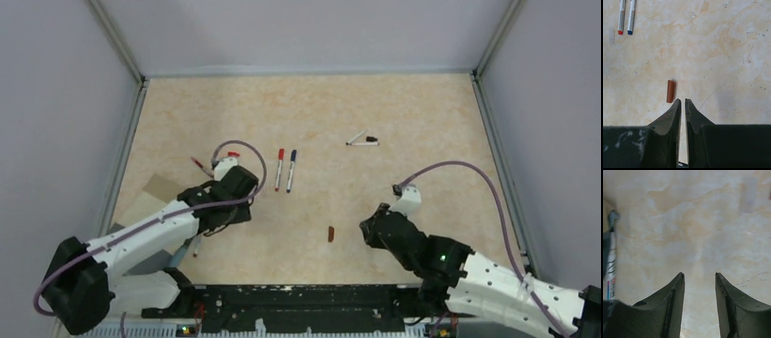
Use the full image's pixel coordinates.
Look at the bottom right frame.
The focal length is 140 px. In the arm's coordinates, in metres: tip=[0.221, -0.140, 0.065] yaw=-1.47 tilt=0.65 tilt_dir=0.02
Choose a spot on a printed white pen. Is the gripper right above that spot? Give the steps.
Printed white pen: at (611, 269)
Where the gripper would land: (698, 263)
Offset right in the image ≈ -0.119 m
Offset up in the image ≈ -0.003 m
Image right, in the arm's axes = (cos(yaw), sin(yaw)) = (cos(-1.47), sin(-1.47)) = (0.101, -0.995)
Image up, in the arm's axes = (-sin(yaw), cos(yaw)) = (0.995, 0.101)
Move = offset right · image right + offset up · image up = -0.119 · (0.101, -0.995) + (-0.003) · (0.995, 0.101) = (-0.015, 0.118) m
Goal = tip + move = (0.221, -0.140) + (-0.015, 0.118) = (0.206, -0.022) m
Length of the move = √((-0.015)² + 0.118²) = 0.119 m
Lined up (within 0.02 m)? 0.119 ≥ 0.02, so no
